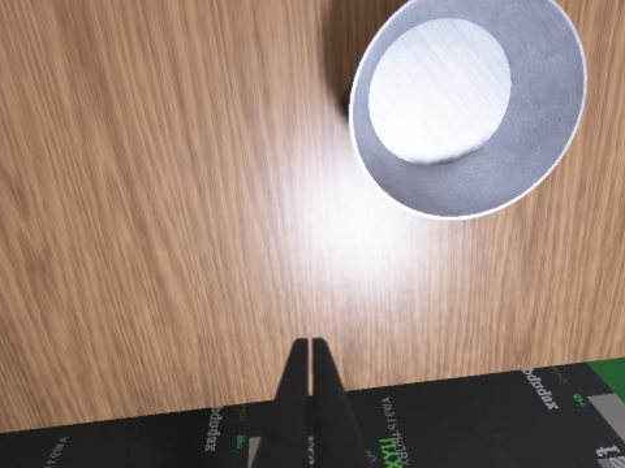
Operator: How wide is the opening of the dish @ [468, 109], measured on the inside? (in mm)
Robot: 130 millimetres
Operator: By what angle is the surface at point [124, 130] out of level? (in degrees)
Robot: 0°
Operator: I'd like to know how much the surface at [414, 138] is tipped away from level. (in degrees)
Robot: 0°
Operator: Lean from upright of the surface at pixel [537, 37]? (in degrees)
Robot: 22°
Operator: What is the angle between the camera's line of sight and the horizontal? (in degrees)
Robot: 66°
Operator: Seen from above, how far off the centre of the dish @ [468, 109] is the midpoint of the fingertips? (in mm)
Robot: 104 millimetres
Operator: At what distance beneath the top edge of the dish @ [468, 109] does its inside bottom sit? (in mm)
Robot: 50 millimetres
